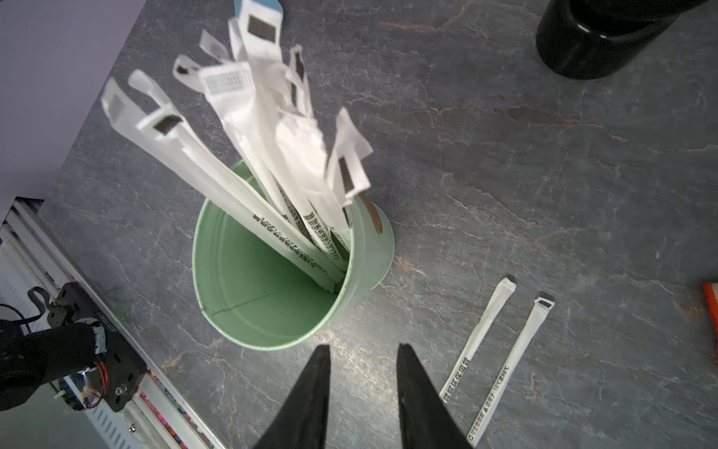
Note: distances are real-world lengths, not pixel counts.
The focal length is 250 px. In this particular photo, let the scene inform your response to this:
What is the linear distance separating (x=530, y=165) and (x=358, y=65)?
0.727ft

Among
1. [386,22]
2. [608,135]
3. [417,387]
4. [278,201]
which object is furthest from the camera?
[386,22]

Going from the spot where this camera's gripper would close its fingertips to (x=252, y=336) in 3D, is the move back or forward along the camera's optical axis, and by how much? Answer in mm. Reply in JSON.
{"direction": "forward", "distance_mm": 54}

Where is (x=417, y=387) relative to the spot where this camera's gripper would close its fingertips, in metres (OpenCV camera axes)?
(0.015, -0.006, -0.024)

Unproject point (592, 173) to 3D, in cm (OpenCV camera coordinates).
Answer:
(22.0, -3.9, 23.8)

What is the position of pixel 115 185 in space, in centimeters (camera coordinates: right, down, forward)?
(-38.8, -4.8, 39.7)

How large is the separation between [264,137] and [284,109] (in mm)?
12

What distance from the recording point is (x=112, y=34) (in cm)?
42.7

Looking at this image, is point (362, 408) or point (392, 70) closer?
point (362, 408)

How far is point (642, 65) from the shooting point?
23.7cm

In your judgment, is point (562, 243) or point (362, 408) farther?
point (362, 408)

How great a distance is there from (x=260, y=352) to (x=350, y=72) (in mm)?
339

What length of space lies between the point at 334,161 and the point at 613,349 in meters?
0.298

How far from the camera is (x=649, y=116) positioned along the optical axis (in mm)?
231

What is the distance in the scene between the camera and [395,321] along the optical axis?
270 millimetres

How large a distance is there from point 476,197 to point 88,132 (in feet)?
2.023

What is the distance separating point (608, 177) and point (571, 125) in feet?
0.185

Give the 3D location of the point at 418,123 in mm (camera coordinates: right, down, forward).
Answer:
(65, -100, 285)

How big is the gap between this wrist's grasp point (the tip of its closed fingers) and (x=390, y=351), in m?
0.194

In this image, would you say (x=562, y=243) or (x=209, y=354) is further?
(x=209, y=354)

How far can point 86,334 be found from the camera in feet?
1.134

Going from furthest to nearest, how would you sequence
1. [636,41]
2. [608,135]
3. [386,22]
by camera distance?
[386,22], [608,135], [636,41]

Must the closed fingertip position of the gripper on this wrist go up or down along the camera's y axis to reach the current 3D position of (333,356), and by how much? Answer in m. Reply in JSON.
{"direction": "down", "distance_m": 0.094}

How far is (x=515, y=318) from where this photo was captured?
9.55 inches

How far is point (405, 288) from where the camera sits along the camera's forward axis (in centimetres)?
27.0

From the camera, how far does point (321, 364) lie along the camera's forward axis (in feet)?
0.269

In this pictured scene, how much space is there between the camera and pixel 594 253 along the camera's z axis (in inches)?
9.14
